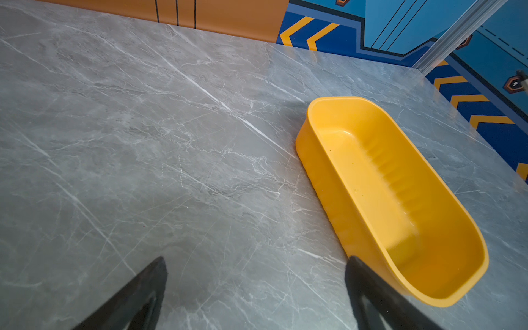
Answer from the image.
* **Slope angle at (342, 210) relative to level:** 86°
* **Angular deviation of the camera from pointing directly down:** 37°
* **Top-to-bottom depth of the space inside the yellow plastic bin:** 60 mm
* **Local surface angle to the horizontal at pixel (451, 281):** 84°
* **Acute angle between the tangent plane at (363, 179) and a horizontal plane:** 1°
